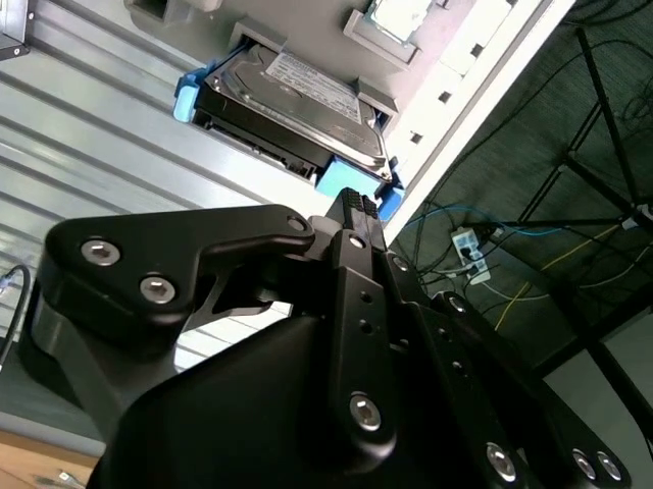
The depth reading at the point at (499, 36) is thirty centimetres.
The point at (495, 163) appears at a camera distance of one hundred twenty-three centimetres.
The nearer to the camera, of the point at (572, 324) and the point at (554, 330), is the point at (572, 324).
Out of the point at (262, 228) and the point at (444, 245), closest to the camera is the point at (262, 228).
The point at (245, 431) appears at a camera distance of six centimetres.
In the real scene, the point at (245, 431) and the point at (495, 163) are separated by one hundred thirty-one centimetres, point to point.
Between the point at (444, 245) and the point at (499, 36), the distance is one hundred fourteen centimetres.
